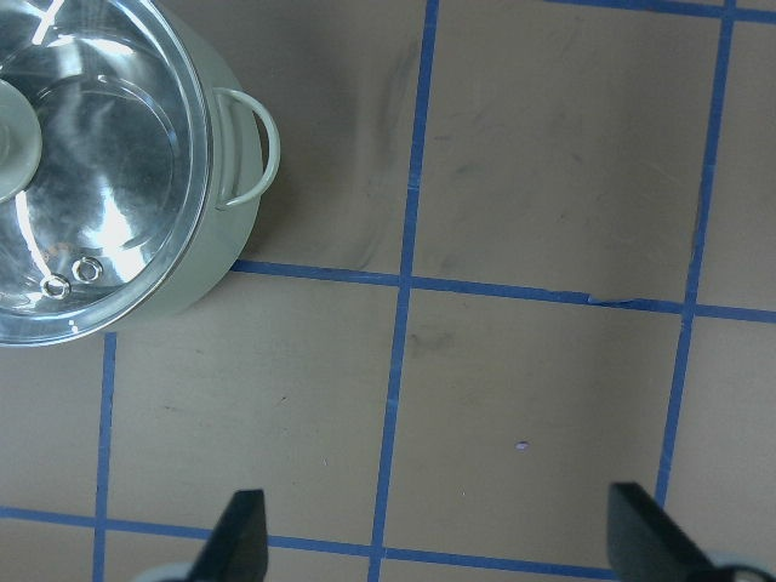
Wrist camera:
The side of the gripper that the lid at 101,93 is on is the left.
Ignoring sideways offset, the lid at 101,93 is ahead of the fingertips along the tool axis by 10.1 inches.
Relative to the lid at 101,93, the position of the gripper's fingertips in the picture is lower.
